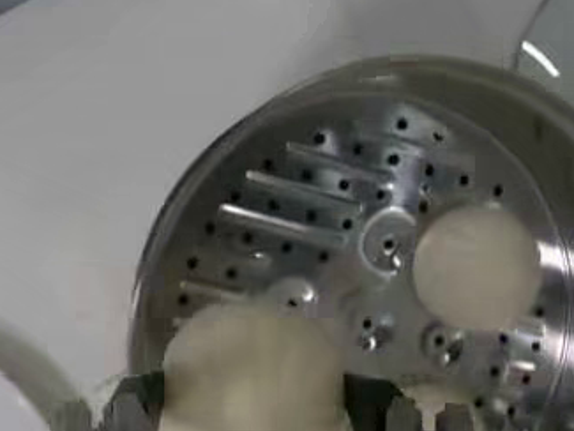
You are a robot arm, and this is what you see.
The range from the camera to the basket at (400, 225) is 15 in.
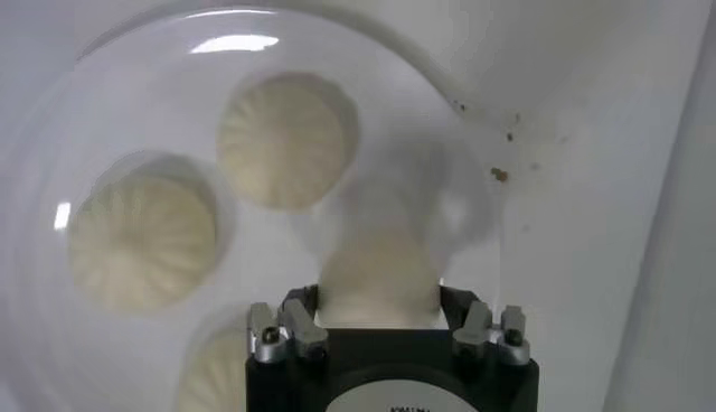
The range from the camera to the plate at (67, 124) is 8 in.
